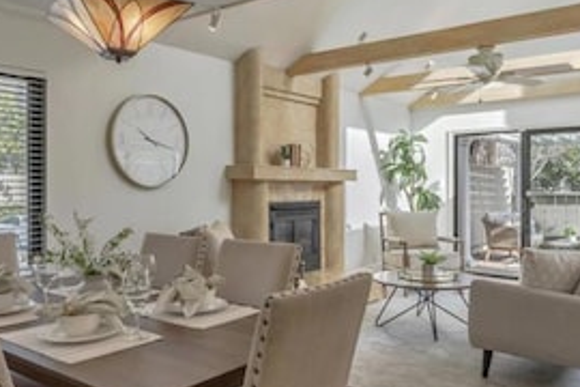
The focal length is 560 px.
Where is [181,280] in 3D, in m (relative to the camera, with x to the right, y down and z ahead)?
(-0.42, 0.34, 2.20)

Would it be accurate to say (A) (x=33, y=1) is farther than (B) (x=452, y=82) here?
No

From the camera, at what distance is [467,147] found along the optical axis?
7.95 m

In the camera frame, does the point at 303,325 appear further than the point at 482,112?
No

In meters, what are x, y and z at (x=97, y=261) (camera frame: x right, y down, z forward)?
(-0.71, 0.25, 2.07)

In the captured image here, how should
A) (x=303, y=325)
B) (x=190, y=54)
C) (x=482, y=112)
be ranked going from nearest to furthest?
(x=303, y=325) → (x=190, y=54) → (x=482, y=112)

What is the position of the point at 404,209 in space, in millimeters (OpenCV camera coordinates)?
(1608, 221, 7825)

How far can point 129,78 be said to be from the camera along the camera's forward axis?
4294mm

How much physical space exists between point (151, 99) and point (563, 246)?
140 inches

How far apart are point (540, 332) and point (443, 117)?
5044 mm

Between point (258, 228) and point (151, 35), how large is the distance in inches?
124

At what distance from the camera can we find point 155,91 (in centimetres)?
449

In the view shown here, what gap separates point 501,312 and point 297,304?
2481mm

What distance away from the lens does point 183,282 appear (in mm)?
2174

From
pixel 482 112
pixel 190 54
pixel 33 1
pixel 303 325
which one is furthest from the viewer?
pixel 482 112

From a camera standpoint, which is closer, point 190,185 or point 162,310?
point 162,310

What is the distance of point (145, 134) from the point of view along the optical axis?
4.37m

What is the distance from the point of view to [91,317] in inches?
73.7

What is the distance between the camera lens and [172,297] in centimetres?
225

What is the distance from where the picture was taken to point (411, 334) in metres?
4.52

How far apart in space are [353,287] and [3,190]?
2.90 metres

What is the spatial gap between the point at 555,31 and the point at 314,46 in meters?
2.28

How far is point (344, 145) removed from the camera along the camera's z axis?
22.6 ft
